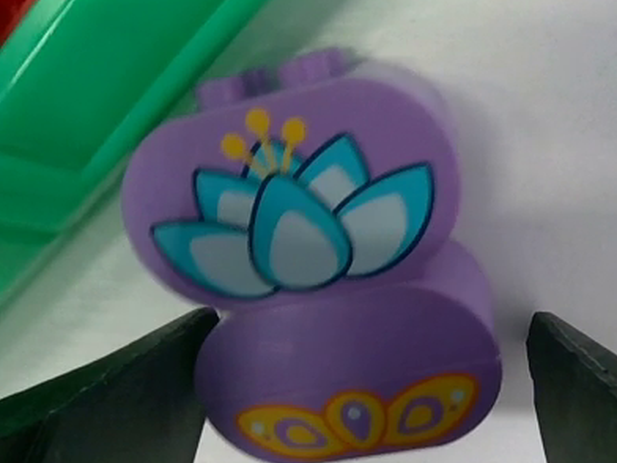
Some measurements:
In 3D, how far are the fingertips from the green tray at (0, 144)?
~8.5 cm

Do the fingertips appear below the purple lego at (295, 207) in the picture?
yes

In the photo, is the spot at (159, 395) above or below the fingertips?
below

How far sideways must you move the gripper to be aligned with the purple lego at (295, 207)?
left 1.1 cm

